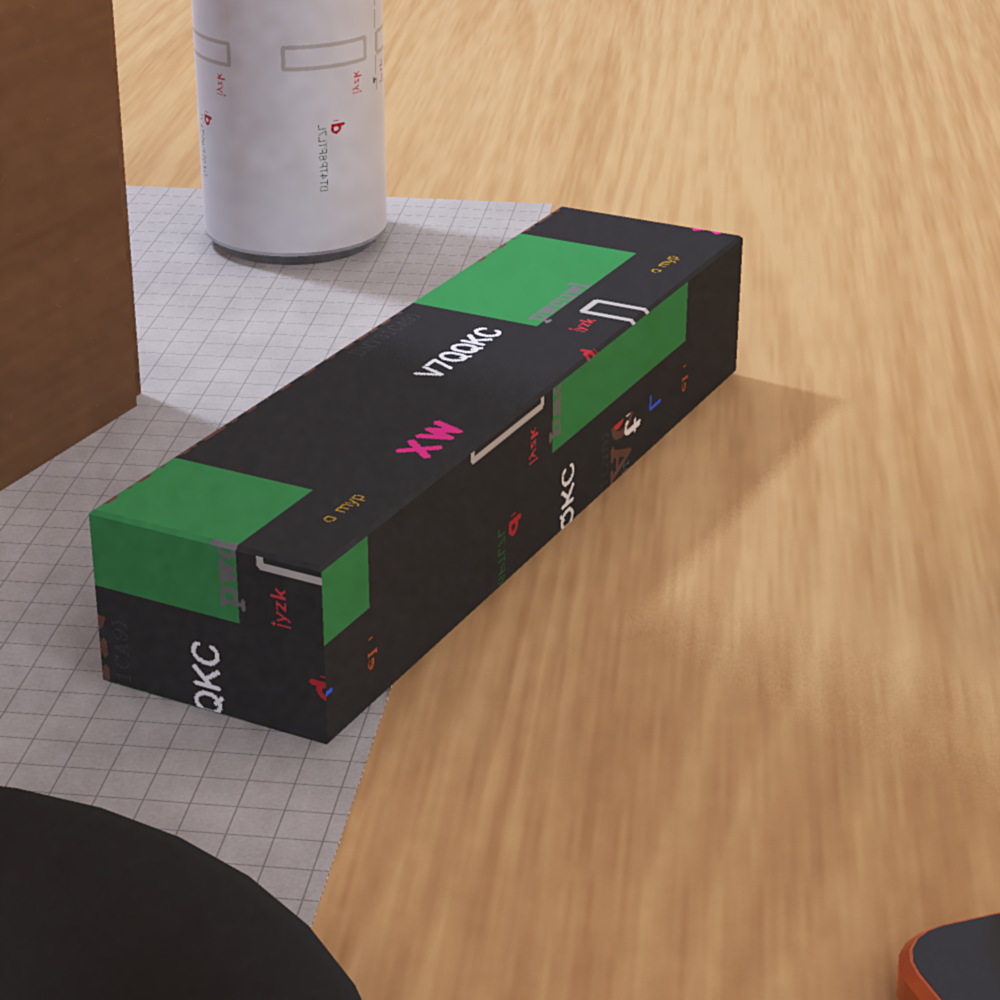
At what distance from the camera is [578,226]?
55.4cm

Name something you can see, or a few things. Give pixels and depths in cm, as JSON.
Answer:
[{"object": "box", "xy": [410, 472], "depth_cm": 42.4}]

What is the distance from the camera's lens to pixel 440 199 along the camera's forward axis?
689 millimetres

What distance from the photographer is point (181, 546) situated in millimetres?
402

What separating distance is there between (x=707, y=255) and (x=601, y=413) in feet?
0.22

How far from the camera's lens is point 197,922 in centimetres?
33.0

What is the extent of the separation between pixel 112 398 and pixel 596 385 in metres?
0.12

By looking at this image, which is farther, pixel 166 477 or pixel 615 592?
pixel 615 592

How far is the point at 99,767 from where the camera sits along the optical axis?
39.9cm

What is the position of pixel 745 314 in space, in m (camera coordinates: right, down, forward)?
(0.066, -0.050, 0.602)

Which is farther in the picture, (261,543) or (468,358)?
(468,358)

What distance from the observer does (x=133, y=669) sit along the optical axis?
42.0 centimetres

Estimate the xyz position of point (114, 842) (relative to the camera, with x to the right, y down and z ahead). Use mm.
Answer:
(-60, 53, 345)

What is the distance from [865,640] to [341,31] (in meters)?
0.26

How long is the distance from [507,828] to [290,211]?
284 millimetres

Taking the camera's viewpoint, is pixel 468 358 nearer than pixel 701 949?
No

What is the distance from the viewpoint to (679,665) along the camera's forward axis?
43.3cm

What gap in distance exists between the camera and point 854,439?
1.734 feet
